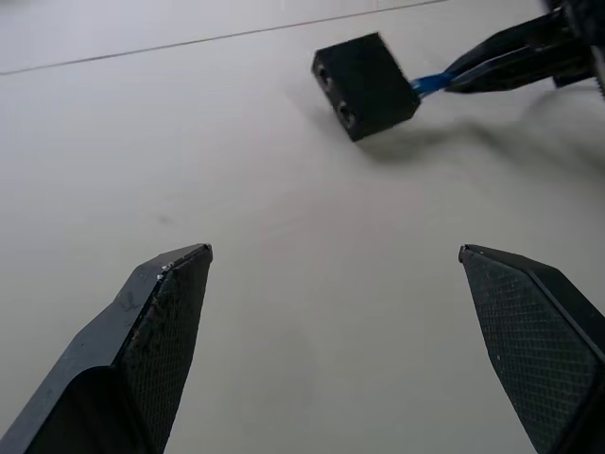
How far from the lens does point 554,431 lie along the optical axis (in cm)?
6.3

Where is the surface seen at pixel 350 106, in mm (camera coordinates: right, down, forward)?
(28, -72, 219)

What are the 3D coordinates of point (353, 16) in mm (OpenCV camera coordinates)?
(43, -183, 316)

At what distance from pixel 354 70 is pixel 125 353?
0.211 meters

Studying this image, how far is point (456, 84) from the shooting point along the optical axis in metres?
0.241

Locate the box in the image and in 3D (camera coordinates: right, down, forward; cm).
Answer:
(364, 85), at (3.7, -8.6, 22.3)

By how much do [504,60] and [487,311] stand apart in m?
0.199

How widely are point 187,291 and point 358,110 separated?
0.170m

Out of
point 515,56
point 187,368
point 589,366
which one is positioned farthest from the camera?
point 515,56

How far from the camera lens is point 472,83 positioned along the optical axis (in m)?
0.236

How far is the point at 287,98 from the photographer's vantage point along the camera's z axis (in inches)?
9.60

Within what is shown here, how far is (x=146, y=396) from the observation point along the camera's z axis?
0.063 m

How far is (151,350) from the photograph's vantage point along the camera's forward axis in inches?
2.56

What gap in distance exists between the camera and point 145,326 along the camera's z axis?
0.063m

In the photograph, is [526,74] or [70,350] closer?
[70,350]

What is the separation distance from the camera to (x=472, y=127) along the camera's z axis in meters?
0.263

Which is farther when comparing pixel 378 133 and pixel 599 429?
pixel 378 133
